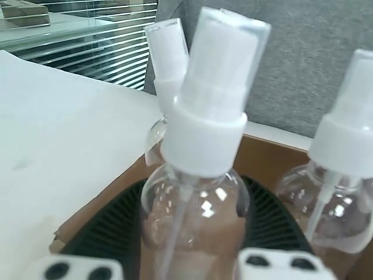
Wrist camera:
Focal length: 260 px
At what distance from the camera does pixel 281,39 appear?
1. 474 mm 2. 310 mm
2. 310 mm
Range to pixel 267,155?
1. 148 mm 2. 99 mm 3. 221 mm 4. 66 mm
3. 221 mm
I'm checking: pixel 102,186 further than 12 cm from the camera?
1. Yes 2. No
1. Yes
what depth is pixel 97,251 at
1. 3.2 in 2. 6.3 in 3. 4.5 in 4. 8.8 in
1. 3.2 in
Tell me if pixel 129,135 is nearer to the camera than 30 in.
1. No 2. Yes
2. Yes
